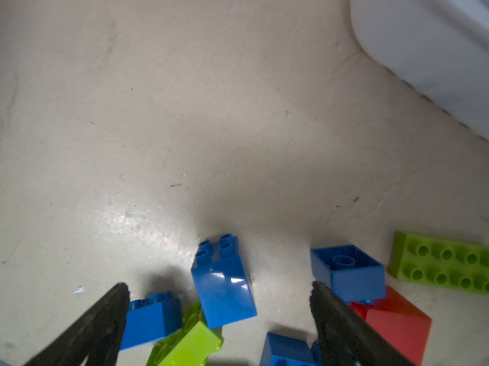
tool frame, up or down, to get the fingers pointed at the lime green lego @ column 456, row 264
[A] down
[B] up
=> A
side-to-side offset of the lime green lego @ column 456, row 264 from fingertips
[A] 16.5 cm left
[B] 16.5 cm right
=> B
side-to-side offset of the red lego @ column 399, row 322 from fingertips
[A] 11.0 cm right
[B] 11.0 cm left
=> A
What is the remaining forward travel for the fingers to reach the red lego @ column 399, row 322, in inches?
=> 0.6 in.
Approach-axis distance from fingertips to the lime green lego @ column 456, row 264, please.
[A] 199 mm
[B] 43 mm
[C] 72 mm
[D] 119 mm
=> B
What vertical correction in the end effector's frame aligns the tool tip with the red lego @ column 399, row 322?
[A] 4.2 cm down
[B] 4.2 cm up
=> A
